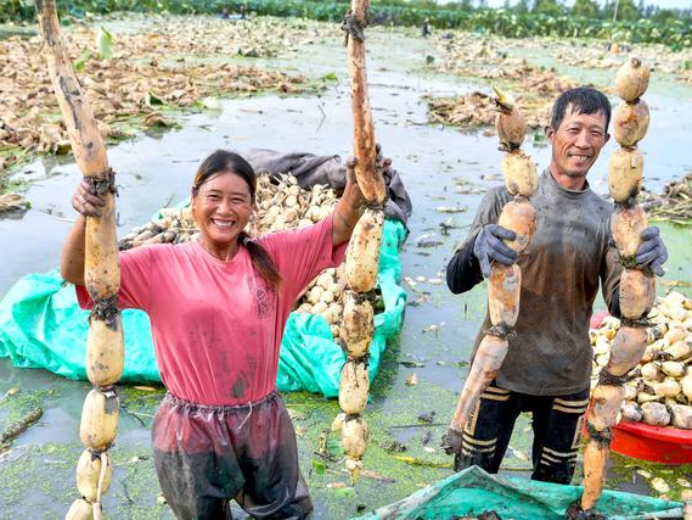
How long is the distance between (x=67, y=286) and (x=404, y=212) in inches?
125

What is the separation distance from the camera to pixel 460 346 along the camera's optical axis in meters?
4.51

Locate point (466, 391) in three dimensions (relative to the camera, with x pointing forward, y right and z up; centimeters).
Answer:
(200, 35, -38)

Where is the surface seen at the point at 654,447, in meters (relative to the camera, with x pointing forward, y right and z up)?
(3.26, 1.46, -0.88)

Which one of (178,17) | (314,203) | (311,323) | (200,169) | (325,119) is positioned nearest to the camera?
(200,169)

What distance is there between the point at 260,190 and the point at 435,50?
71.6ft

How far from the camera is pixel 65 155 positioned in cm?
827

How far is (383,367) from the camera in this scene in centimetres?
422

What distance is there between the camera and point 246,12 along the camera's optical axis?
38410mm

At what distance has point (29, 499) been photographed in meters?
2.93

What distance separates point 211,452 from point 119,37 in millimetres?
19960

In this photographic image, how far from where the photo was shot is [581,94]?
7.02 feet

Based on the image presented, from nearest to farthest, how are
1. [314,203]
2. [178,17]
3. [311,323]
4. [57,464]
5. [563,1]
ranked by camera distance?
1. [57,464]
2. [311,323]
3. [314,203]
4. [178,17]
5. [563,1]

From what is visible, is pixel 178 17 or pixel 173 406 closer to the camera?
pixel 173 406

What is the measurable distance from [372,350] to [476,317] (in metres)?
1.18

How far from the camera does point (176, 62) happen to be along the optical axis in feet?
55.3

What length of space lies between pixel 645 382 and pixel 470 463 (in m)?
1.31

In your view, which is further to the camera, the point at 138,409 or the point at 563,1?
the point at 563,1

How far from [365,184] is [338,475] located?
1.73 meters

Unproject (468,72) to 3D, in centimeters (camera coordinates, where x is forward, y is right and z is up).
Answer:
(1862, 330, 503)

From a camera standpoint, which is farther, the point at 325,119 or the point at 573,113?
the point at 325,119

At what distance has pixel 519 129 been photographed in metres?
1.89

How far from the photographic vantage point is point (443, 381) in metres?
4.08
